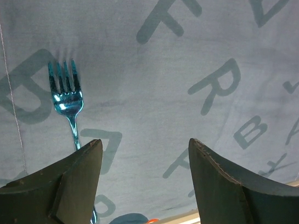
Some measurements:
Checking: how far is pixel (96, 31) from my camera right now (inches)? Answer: Approximately 6.3 in
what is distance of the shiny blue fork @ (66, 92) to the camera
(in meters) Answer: Approximately 0.171 m
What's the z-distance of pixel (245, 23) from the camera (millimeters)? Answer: Approximately 212 mm
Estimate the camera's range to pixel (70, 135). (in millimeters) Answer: Approximately 194 mm
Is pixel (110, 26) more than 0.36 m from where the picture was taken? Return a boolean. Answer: False
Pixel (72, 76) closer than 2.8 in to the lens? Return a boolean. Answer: False
